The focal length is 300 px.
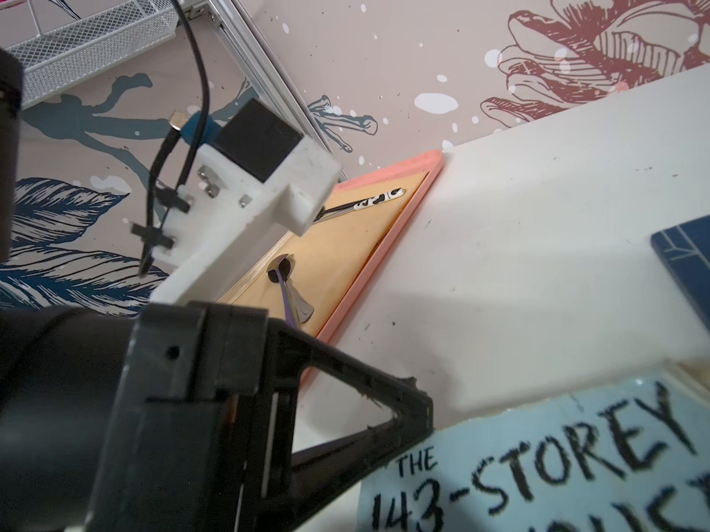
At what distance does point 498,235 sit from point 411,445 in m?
0.154

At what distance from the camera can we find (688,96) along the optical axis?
226 millimetres

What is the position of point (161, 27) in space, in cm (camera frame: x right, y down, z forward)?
(-29.0, -33.4, 46.4)

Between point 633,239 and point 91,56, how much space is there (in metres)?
0.619

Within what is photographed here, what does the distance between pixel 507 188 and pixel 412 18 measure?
0.254 metres

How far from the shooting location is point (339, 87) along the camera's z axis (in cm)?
51.1

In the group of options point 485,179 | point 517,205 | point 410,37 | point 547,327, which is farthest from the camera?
point 410,37

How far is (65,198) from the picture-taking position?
438 millimetres

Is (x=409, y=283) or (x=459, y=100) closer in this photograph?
(x=409, y=283)

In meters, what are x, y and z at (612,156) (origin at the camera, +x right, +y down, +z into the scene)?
(0.186, -0.074, 0.215)

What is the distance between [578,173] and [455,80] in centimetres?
23.9

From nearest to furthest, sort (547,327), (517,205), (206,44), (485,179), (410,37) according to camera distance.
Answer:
(547,327) < (517,205) < (485,179) < (410,37) < (206,44)

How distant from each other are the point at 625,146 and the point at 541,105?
6.65 inches

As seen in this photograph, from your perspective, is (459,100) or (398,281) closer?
(398,281)

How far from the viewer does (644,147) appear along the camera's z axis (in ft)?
0.663

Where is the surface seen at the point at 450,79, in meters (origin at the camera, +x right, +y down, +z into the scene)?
(0.125, -0.228, 0.397)

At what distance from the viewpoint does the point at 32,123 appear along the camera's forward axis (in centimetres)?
40.4

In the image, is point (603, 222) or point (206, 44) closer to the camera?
point (603, 222)

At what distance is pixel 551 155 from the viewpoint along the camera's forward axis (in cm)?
26.8

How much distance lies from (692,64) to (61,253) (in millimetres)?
760

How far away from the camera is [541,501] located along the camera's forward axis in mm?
82

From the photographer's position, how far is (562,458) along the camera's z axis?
0.087 meters

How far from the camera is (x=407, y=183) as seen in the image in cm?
40.7
